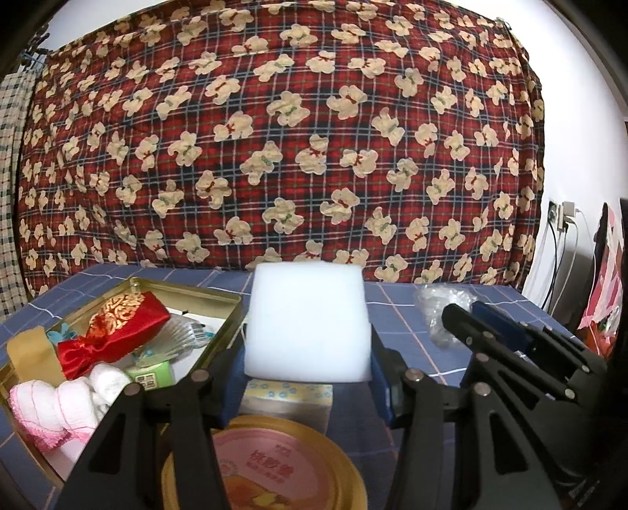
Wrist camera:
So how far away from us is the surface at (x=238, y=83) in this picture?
Somewhere near 342 millimeters.

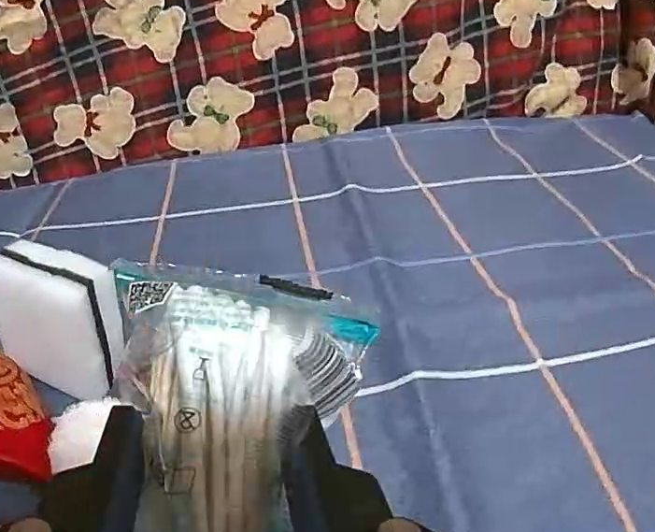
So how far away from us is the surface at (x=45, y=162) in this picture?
Somewhere near 449 millimeters.

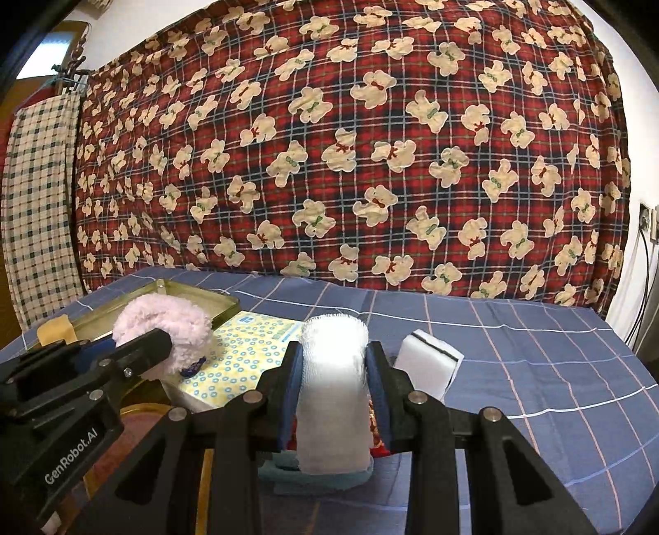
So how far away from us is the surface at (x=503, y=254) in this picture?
Somewhere near 393 millimeters.

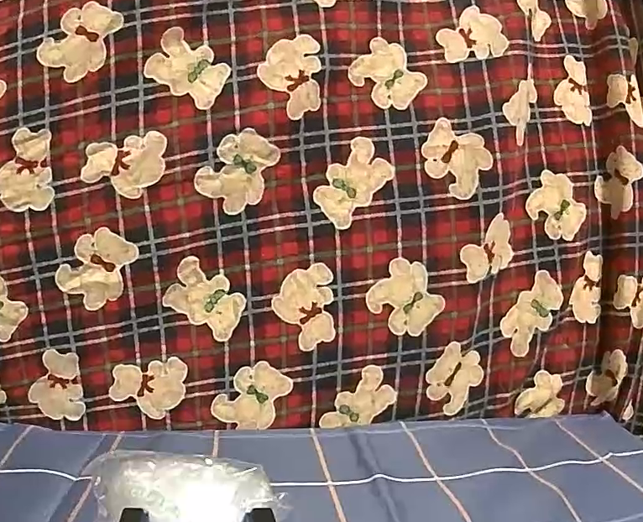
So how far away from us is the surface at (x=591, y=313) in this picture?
Somewhere near 525 millimeters.

